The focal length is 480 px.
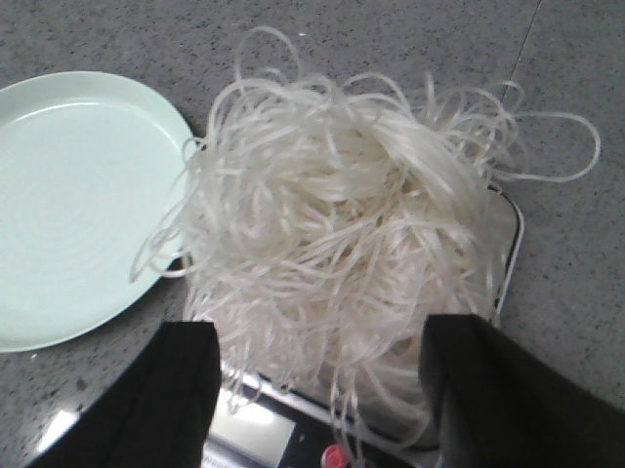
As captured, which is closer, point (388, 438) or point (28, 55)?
point (388, 438)

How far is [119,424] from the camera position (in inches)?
2.94

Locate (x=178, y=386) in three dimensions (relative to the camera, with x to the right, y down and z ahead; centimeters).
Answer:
(-2.3, 2.8, 8.4)

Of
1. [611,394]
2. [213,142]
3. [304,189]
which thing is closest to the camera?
[304,189]

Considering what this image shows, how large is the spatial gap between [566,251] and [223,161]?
0.214 m

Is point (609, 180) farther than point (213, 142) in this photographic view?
Yes

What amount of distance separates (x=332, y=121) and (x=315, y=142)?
11mm

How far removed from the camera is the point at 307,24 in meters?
0.373

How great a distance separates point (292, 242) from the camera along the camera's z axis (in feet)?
0.653

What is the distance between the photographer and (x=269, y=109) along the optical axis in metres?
0.224

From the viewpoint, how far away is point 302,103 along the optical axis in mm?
210

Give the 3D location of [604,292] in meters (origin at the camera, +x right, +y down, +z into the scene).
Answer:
(0.171, 0.041, 0.282)

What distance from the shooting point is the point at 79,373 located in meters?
0.266

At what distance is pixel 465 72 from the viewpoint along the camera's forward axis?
1.152ft

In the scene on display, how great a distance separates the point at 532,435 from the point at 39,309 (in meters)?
0.278

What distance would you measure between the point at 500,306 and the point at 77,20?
1.204ft

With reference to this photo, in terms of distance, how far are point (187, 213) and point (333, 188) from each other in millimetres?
70

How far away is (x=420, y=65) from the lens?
13.97 inches

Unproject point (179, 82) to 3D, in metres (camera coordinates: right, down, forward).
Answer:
(-0.094, -0.102, 0.349)

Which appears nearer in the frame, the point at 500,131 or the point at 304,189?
the point at 304,189

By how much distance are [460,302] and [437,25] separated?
0.247 m

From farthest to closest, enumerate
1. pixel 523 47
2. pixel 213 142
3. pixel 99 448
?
1. pixel 523 47
2. pixel 213 142
3. pixel 99 448

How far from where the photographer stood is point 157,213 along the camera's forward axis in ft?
0.991
